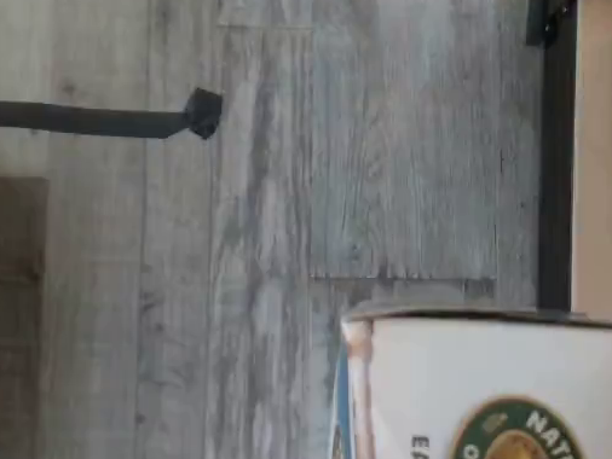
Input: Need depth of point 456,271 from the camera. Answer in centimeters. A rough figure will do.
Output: It's about 51 centimeters away.
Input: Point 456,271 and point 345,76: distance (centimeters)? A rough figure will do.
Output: Best guess: 16 centimeters.
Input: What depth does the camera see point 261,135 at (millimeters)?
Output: I'd estimate 520 millimeters.
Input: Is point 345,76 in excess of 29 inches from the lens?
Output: no
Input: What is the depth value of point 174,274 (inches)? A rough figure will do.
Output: It's about 20 inches away.
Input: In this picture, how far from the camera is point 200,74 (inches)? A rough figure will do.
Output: Looks like 21 inches.
